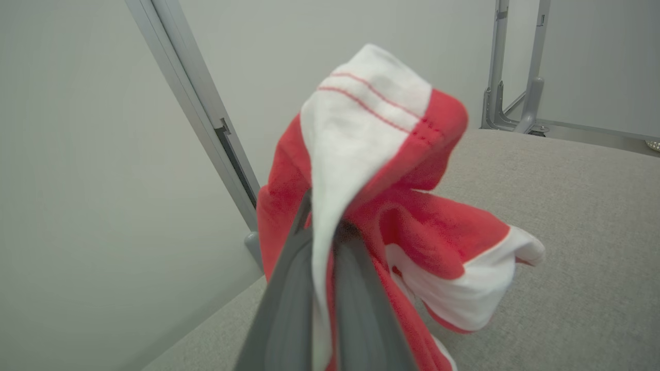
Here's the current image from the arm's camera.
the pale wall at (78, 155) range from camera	35.6 centimetres
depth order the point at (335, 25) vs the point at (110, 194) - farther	the point at (335, 25)
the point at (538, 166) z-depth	36.6 centimetres
